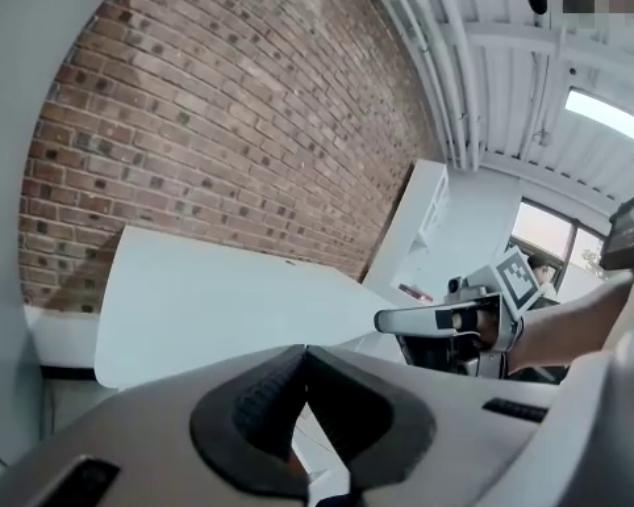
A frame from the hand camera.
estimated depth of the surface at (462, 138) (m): 2.115
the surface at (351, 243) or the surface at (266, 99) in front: surface at (266, 99)
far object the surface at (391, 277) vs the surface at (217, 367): surface at (391, 277)
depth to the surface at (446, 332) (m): 0.168
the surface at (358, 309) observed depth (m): 1.046
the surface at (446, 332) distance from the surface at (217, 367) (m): 0.193
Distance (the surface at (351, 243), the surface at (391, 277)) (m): 0.537
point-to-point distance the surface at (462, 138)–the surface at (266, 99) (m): 2.727
